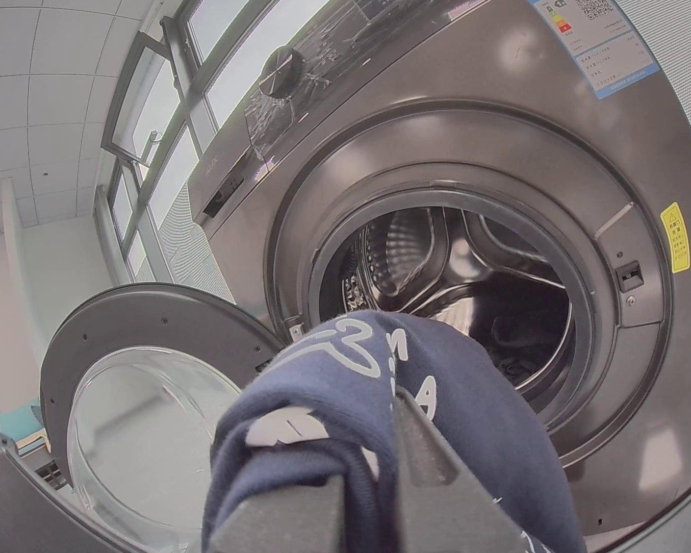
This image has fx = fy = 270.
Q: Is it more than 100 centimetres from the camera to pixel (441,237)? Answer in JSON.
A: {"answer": false}
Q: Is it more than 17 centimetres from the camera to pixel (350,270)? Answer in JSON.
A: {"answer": true}
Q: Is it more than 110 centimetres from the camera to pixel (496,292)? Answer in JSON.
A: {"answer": false}
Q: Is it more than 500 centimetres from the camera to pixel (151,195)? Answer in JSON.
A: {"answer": false}
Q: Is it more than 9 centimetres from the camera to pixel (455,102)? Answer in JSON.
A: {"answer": true}
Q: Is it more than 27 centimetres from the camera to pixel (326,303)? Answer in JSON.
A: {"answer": true}
